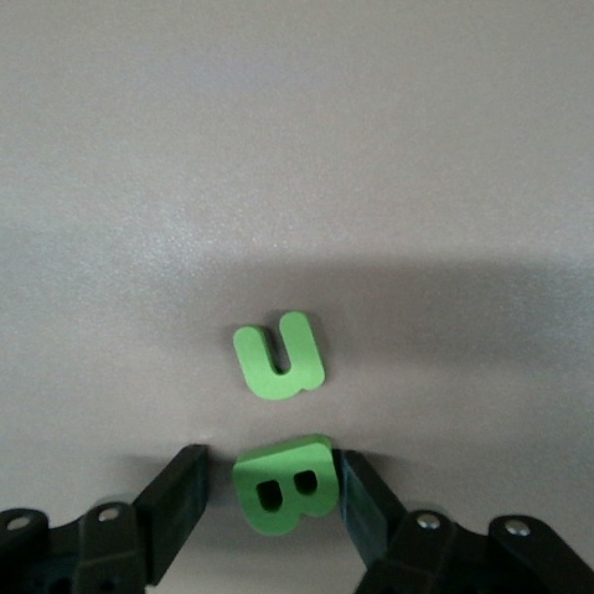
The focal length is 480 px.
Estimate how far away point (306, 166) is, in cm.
14.8
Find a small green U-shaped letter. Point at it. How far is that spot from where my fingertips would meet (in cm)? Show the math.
Where the fingertips would meet: at (273, 483), depth ≈ 16.4 cm
Small green U-shaped letter: at (270, 383), depth ≈ 14.4 cm
Ahead = object depth - fingertip depth = 14.4 - 16.4 = -2.0 cm
Right of the fingertips ≈ 0.0 cm
Down from the fingertips ≈ -3.8 cm
Straight-line distance = √(ahead² + right² + down²) = √((-2.0)² + 0.0² + (-3.8)²) = 4.3 cm
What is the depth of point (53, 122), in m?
0.151
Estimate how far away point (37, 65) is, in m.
0.151
